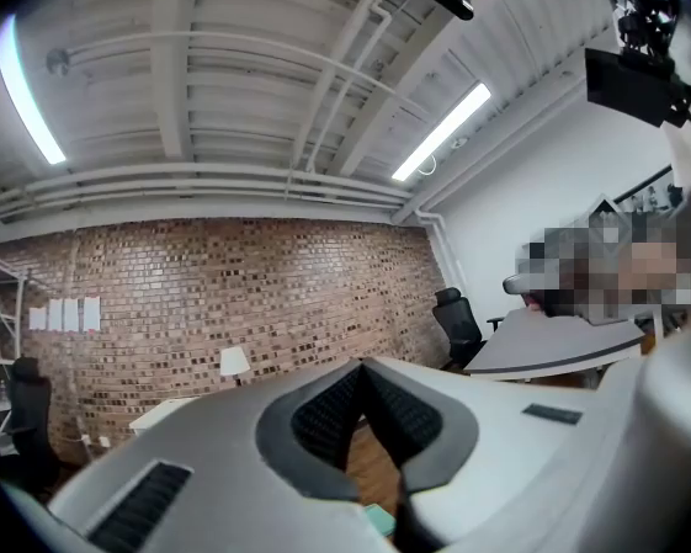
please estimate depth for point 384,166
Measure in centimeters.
218.5 cm
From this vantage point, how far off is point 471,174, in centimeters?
175.6 cm
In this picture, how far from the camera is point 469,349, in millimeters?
1613 mm
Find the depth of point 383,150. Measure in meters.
1.906 m
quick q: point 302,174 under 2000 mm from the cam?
yes
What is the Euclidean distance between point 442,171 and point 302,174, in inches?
68.1 in
